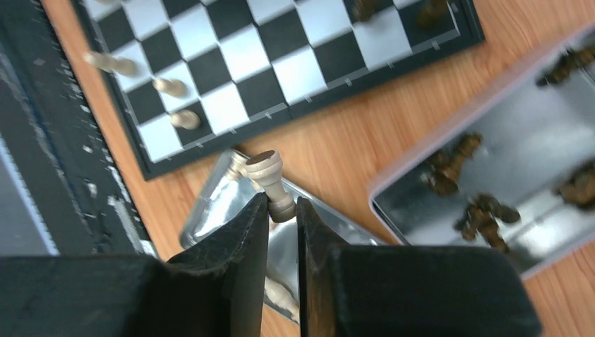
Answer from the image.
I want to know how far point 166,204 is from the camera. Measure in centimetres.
Roughly 31.6 cm
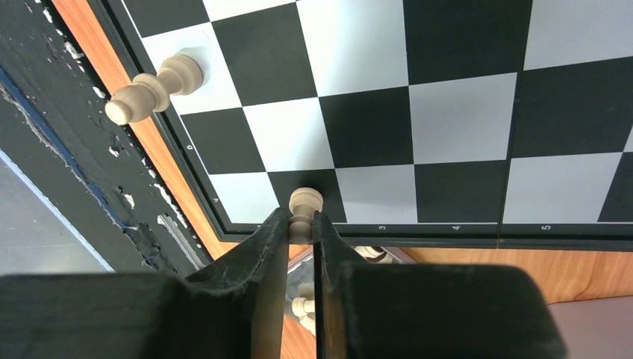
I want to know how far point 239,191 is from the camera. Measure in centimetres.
Roughly 17.5 cm
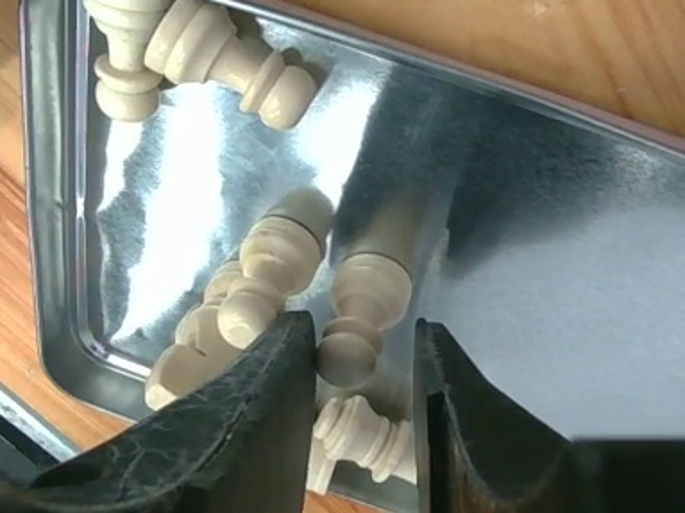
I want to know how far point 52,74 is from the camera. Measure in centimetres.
Roughly 14.7 cm
